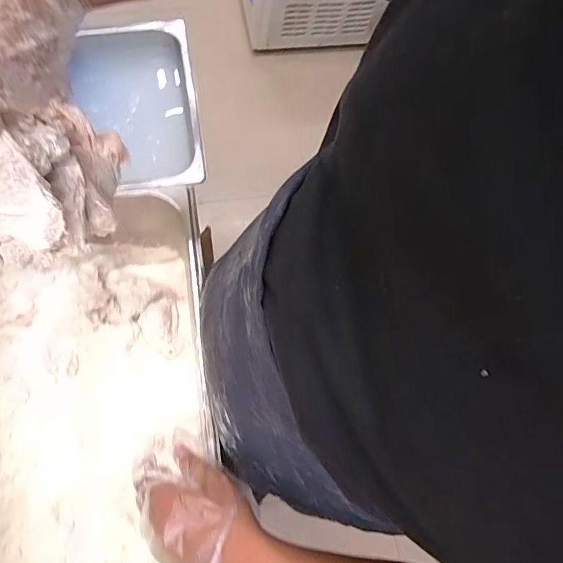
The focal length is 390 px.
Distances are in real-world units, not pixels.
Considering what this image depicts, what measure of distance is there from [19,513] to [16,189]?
1.346 ft

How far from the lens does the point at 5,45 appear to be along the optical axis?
0.270 m

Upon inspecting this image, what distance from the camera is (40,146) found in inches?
12.35

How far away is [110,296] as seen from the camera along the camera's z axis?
517 mm

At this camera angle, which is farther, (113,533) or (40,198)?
(113,533)

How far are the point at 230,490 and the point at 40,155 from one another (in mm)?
338

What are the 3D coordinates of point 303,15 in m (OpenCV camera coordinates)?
(0.074, -1.160, 1.957)

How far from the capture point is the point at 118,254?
577 millimetres

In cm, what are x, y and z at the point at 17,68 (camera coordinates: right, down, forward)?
(-19.1, -15.2, 28.0)

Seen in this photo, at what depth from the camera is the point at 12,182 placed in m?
0.305

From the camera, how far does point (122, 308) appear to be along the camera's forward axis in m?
0.521

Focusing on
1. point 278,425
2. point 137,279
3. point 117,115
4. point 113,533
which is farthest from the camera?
point 117,115

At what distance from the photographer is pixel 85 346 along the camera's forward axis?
0.490 m

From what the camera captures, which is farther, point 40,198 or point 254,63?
point 254,63

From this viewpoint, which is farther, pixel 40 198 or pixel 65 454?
pixel 65 454

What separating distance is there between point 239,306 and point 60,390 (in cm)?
35.9

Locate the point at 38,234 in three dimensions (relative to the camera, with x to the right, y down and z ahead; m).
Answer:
(-0.206, -0.039, 0.313)

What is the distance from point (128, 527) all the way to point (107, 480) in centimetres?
6.5

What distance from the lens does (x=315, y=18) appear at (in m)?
1.976

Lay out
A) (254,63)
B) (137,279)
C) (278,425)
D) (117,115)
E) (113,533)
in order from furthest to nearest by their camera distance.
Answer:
(254,63), (117,115), (137,279), (113,533), (278,425)

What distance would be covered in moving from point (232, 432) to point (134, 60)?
64.0 centimetres

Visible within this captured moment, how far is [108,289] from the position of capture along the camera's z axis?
0.528 metres

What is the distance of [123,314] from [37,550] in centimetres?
32.2
